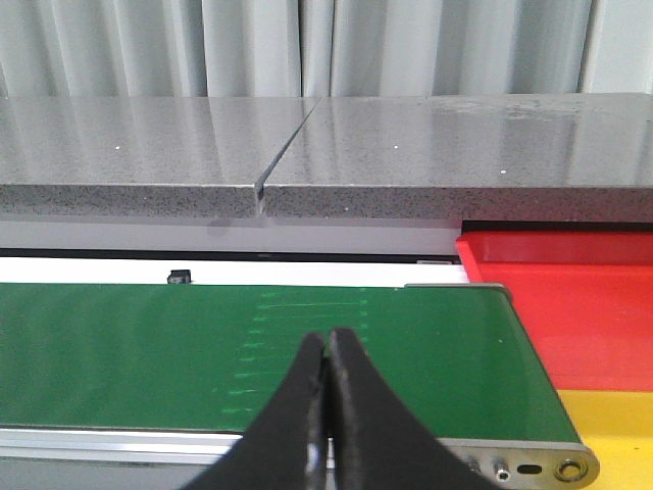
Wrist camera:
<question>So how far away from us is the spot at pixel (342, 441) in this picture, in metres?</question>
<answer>Its depth is about 0.082 metres.</answer>
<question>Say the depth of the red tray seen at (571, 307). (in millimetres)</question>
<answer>It's roughly 478 millimetres from the lens.</answer>
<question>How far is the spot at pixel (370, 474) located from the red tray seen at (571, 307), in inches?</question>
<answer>18.7 inches</answer>
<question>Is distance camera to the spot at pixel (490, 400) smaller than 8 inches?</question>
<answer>Nope</answer>
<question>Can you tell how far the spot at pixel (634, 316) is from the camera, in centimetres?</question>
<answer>Close to 46.0 centimetres.</answer>
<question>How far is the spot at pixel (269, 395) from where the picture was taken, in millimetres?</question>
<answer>It's about 281 millimetres away.</answer>
